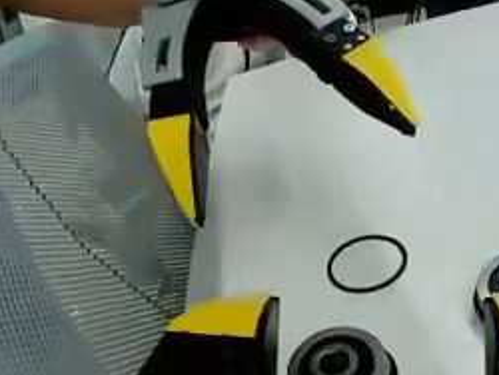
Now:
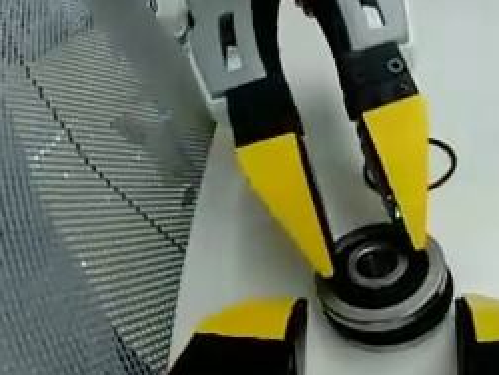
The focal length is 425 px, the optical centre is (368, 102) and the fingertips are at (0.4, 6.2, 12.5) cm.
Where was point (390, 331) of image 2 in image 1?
out of view
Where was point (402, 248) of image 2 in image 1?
[355, 347]
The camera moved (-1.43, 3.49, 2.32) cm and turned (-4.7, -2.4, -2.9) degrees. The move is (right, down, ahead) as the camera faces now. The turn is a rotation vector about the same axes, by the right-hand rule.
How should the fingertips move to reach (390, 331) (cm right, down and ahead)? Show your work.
In image 1: out of view, so can't triangulate
Estimated depth ≈ 11.1 cm
Right of the camera ≈ 0.7 cm
Down from the camera ≈ 6.7 cm
From the fingertips = (right, down, depth) − fingertips = (0.7, 6.7, 11.1) − (0.4, 6.2, 12.5) = (0.3, 0.5, -1.4) cm
Between the fingers? yes
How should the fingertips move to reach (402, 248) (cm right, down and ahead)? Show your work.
In image 1: (355, 347)
Lens distortion: too large to triangulate
Estimated depth ≈ 13.0 cm
Right of the camera ≈ 1.1 cm
Down from the camera ≈ 4.7 cm
From the fingertips = (right, down, depth) − fingertips = (1.1, 4.7, 13.0) − (0.4, 6.2, 12.5) = (0.7, -1.5, 0.5) cm
Between the fingers? maybe
